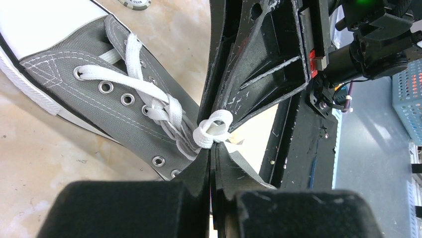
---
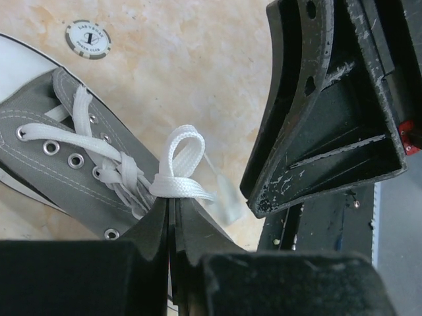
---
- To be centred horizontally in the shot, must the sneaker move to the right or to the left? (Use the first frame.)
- right
